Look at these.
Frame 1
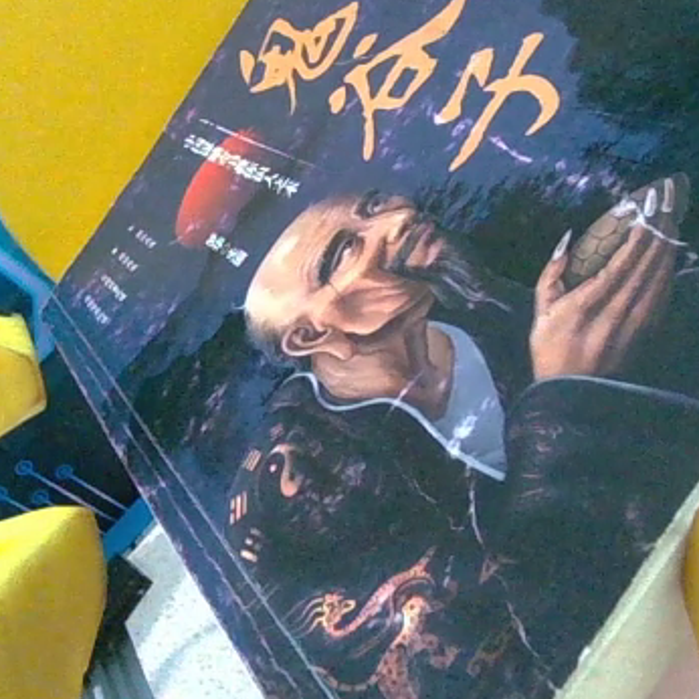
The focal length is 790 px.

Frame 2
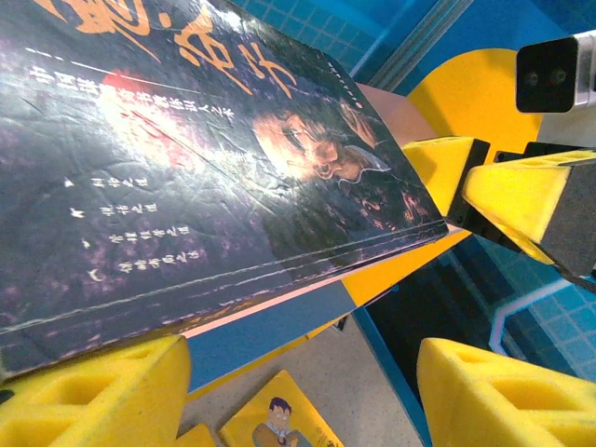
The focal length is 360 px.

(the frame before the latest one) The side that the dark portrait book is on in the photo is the right.
